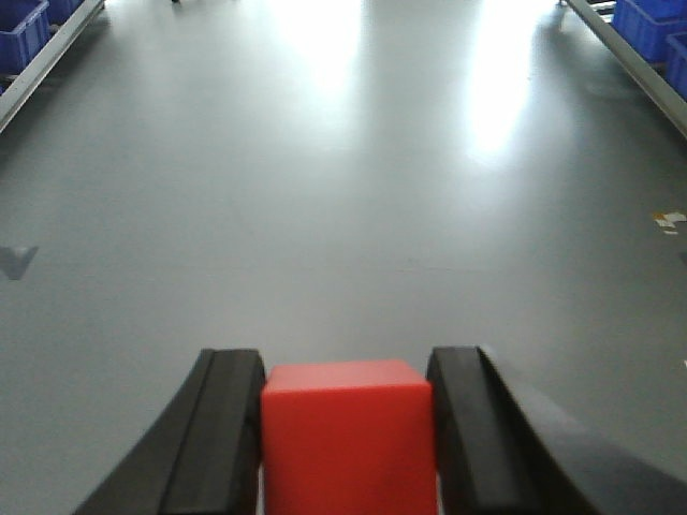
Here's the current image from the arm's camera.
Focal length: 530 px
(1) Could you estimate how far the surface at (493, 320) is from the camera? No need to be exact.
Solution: That's 55 inches.
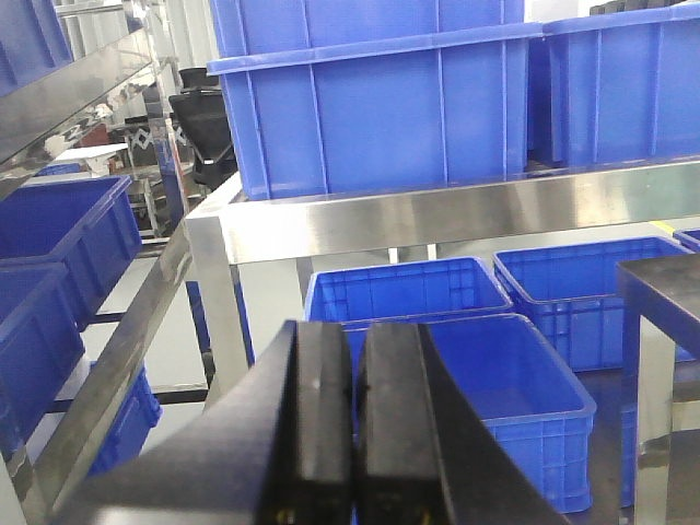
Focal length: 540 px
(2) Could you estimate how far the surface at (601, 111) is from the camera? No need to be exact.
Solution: That's 24 inches.
